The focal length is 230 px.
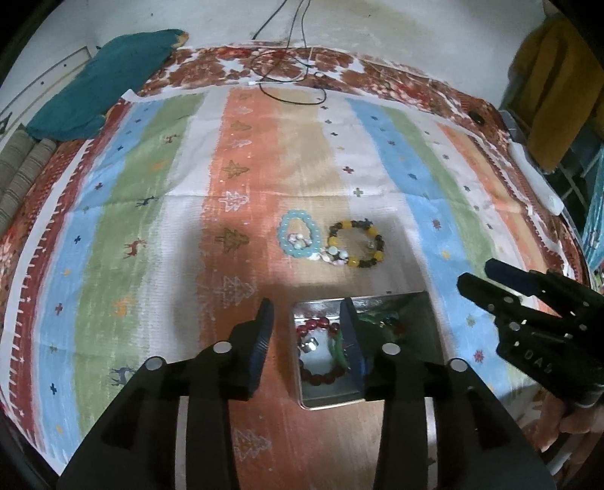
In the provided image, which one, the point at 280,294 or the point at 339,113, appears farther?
the point at 339,113

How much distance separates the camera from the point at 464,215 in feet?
1.281

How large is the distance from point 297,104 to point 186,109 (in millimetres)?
265

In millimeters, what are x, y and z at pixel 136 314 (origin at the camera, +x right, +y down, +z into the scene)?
(-191, 74, 202)

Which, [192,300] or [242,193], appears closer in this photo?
[192,300]

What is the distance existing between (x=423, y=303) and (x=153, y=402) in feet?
0.774

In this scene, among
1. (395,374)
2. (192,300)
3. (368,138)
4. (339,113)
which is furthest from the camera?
(339,113)

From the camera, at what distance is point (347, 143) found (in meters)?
0.425

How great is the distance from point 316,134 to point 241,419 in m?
0.473

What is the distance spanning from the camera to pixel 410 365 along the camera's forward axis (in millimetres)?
69

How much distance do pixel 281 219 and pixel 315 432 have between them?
0.849ft

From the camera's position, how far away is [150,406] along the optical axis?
0.046m

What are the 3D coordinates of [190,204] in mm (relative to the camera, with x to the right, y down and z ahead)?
(-159, -61, 287)

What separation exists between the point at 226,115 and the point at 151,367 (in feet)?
1.600

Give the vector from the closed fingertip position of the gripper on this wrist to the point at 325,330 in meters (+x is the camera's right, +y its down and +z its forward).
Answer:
(0.022, 0.054, 0.109)

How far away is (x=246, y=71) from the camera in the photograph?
545 mm

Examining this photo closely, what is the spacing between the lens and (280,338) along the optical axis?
0.738ft

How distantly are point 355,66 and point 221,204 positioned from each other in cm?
78.3

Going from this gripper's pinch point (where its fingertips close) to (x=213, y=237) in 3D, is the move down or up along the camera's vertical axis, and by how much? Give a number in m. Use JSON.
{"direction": "up", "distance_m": 0.048}

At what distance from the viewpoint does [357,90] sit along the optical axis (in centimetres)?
60.7

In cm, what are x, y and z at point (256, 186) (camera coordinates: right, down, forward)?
(-7.2, -9.1, 32.7)

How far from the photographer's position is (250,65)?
1.838ft

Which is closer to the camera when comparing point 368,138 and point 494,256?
point 494,256

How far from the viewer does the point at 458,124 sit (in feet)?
2.248

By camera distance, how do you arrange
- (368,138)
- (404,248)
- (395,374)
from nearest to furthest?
1. (395,374)
2. (404,248)
3. (368,138)

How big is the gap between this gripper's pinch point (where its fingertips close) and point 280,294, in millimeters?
125

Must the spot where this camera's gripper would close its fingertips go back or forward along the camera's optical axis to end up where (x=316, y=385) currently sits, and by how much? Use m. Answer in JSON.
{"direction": "forward", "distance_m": 0.077}
